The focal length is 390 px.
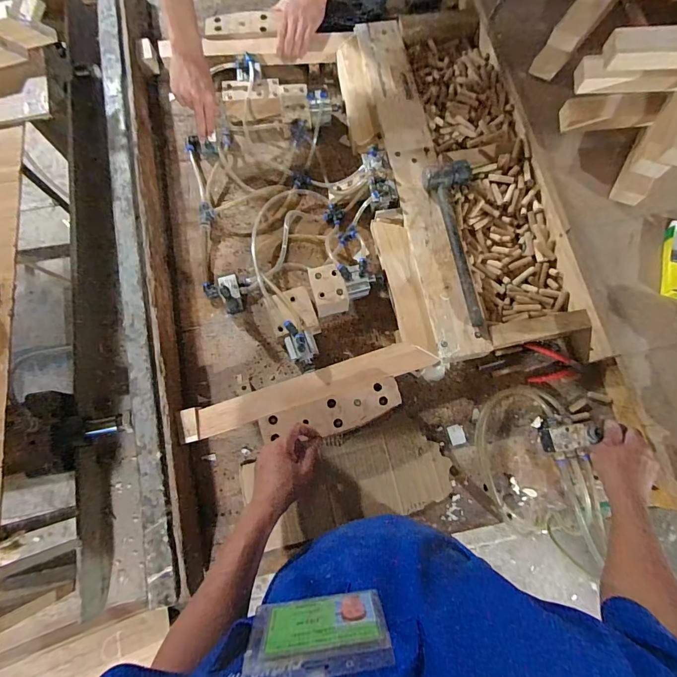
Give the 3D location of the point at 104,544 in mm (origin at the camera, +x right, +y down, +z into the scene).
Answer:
(-429, 377, 712)

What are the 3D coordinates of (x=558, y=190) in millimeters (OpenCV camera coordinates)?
(418, -280, 739)

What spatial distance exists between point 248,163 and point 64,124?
39.8 centimetres

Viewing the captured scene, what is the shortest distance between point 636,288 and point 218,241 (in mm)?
803

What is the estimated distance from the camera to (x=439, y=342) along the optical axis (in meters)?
0.721

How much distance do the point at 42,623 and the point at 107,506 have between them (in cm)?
118.9

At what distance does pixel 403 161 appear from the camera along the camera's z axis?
2.656 ft

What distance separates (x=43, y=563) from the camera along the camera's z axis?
42.07 inches

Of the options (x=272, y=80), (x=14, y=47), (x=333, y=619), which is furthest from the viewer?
(x=272, y=80)

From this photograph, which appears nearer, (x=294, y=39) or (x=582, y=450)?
(x=582, y=450)

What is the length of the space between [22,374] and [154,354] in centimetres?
133.2

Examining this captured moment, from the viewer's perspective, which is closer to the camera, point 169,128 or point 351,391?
point 351,391

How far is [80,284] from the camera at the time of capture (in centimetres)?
76.4

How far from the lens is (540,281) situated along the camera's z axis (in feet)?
2.572

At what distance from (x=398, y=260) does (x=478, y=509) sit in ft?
1.608

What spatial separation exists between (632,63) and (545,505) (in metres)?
0.737

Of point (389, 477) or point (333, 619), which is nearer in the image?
point (333, 619)

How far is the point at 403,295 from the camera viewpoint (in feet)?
2.465

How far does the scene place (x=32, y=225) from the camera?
1727mm

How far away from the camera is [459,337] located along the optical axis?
0.720m

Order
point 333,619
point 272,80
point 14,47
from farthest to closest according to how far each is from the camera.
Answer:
point 272,80, point 14,47, point 333,619

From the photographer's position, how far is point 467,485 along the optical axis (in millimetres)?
714

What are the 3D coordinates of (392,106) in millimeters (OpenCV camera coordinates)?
(117, -502, 844)
